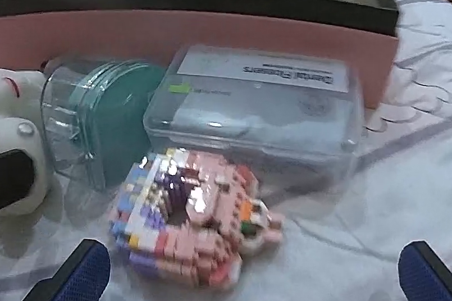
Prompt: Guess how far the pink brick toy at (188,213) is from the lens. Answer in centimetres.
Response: Looks like 11.4 centimetres.

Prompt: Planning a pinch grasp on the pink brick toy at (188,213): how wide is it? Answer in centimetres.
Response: 6.2 centimetres wide.

